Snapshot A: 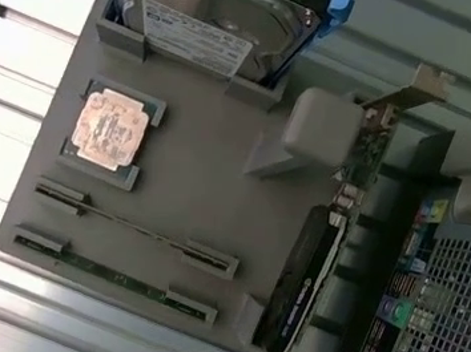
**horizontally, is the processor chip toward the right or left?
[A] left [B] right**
A

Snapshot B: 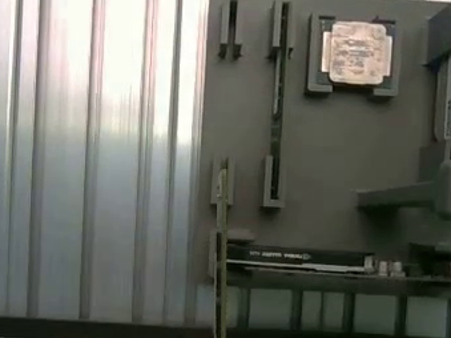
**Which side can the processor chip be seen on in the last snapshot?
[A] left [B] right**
B

